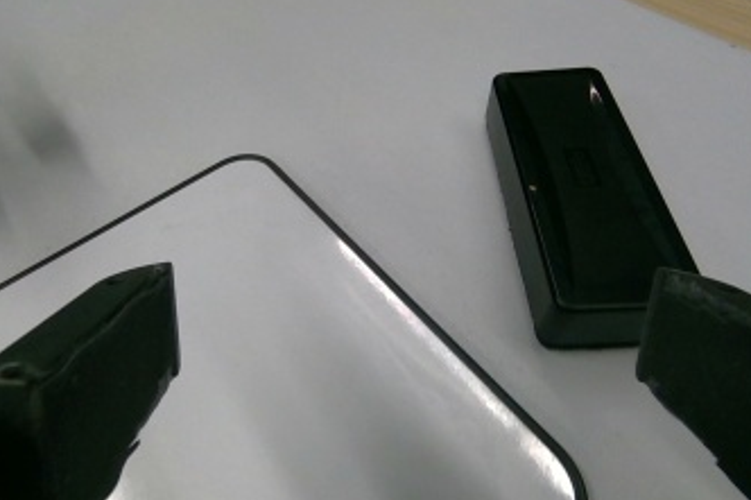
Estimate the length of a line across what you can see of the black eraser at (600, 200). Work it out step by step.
Physical size: about 5.2 cm
Edge pixels: (511, 224), (655, 187)
Apparent size = sqrt((655 - 511)^2 + (224 - 187)^2) = 149 px
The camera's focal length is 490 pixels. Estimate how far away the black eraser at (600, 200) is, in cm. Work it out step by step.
Distance = focal length * physical size / apparent size = 490 * 5.2 / 149 = 17.1 cm
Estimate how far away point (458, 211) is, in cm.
21.0
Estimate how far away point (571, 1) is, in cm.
30.1
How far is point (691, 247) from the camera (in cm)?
19.3
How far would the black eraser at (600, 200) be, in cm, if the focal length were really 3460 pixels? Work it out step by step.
Distance = focal length * physical size / apparent size = 3460 * 5.2 / 149 = 120.8 cm
